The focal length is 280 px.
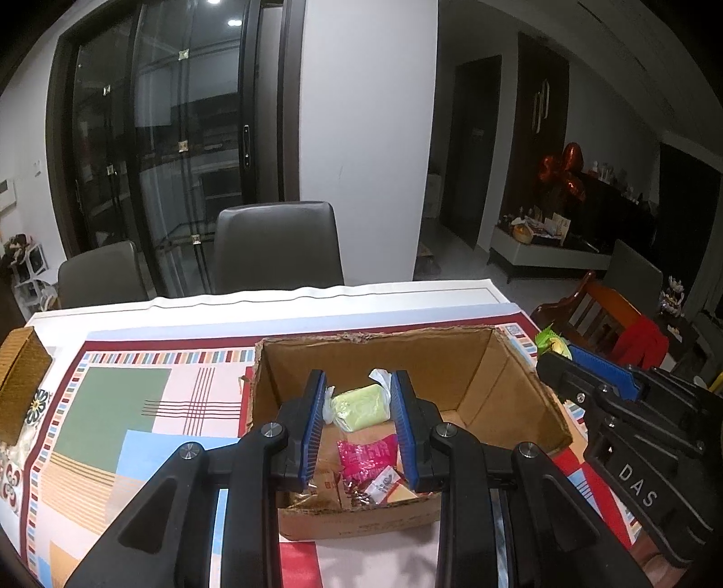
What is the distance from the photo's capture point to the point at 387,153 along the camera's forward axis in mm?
1085

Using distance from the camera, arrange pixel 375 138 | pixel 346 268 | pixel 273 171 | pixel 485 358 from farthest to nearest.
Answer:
pixel 346 268 → pixel 273 171 → pixel 375 138 → pixel 485 358

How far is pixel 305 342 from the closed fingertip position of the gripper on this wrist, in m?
0.11

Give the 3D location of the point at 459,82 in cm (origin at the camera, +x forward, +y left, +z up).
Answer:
(223.1, -115.5, 256.1)

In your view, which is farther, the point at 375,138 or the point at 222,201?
the point at 222,201

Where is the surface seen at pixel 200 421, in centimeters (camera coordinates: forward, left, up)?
(30.1, 20.7, -14.9)

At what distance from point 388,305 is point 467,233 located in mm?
2638

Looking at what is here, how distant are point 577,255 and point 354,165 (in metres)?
2.30

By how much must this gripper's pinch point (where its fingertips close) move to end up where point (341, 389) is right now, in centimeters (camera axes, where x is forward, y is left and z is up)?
(13.9, 1.7, -4.7)

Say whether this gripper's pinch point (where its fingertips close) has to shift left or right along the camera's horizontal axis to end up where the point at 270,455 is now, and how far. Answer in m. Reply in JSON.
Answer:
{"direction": "left", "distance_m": 0.025}

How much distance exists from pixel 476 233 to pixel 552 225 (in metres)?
0.81

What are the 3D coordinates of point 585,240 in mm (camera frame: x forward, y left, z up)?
(2175, -2429, 717)

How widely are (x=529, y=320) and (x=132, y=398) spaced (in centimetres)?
74.8

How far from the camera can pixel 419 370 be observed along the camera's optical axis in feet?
0.89

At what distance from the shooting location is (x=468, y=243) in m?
2.76

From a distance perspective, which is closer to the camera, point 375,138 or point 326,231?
point 326,231

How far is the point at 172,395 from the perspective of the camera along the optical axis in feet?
1.07

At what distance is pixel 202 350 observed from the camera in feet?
1.34

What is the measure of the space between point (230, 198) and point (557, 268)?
270.2 centimetres

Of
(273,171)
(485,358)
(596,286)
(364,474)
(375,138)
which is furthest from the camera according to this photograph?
(273,171)

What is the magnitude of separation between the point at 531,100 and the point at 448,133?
140.5 centimetres

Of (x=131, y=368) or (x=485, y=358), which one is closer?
(x=485, y=358)

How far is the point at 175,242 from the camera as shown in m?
1.25

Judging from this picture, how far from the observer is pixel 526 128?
64.59 inches

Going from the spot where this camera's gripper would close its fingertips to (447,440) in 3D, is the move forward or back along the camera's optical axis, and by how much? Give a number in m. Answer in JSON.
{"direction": "back", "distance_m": 0.059}

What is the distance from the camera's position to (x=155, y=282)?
4.312ft

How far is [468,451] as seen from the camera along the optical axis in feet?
0.22
